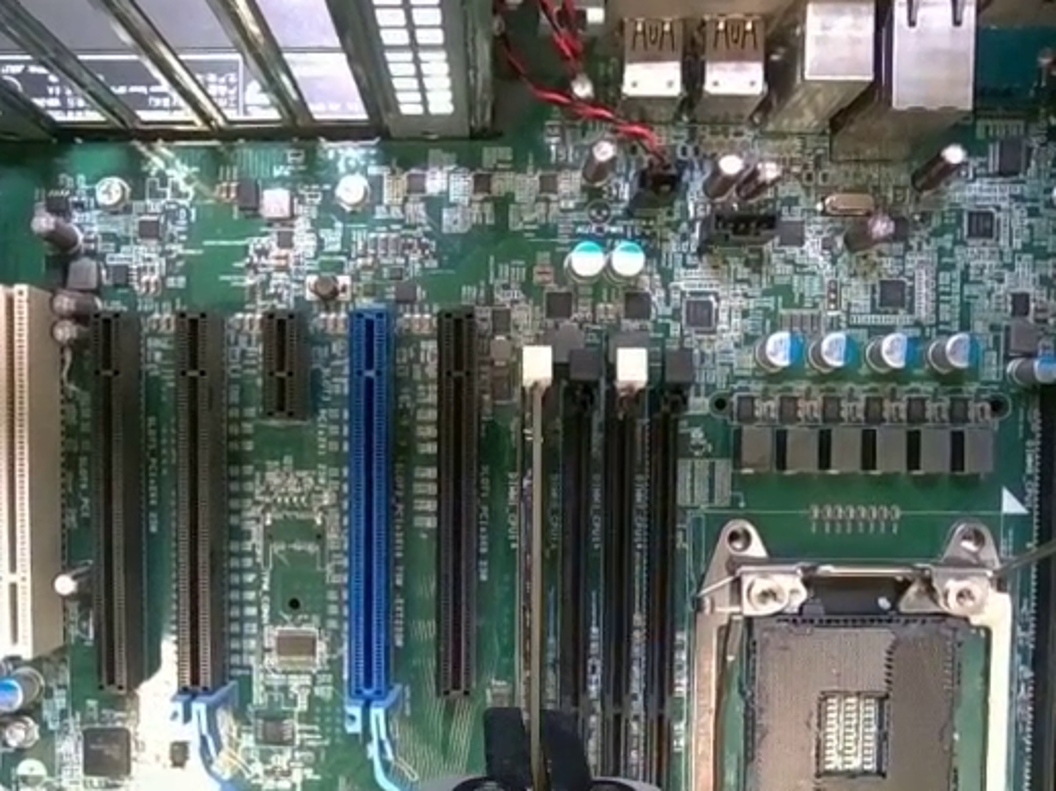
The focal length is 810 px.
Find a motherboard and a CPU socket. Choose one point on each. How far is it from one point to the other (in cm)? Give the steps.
Motherboard: at (307, 293), depth ≈ 19.4 cm
CPU socket: at (858, 704), depth ≈ 19.3 cm
Gap across the image ≈ 16.6 cm
Depth gap = 19.4 - 19.3 = 0.1 cm
Distance = √(gap across the image² + depth gap²) = √(16.6² + 0.1²) = 16.6 cm
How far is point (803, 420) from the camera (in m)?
0.192
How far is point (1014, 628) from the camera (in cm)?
19.3
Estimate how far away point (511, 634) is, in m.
0.195
